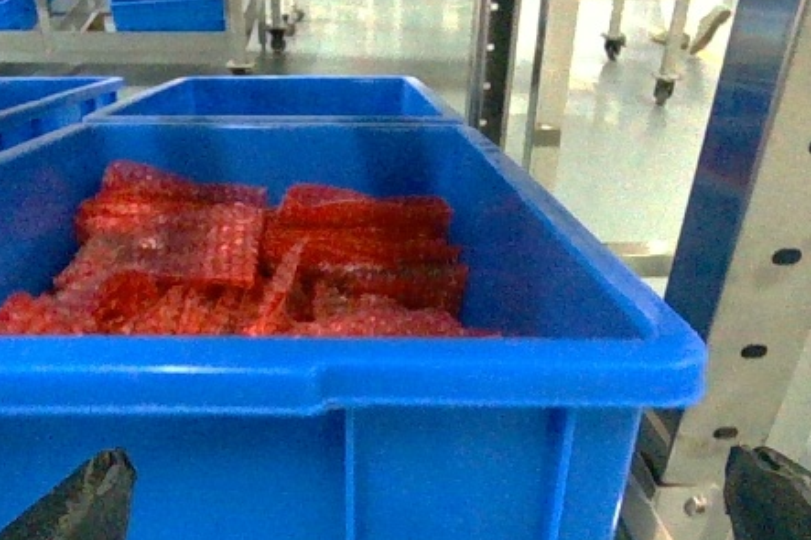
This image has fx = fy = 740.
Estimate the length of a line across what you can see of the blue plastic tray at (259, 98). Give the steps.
Real size ~ 34.0 cm
Edges: (129, 98), (438, 98)
Size in pixels = 438 - 129 = 309 px
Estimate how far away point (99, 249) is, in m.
0.533
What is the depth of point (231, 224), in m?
0.543
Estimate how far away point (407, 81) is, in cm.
101.3
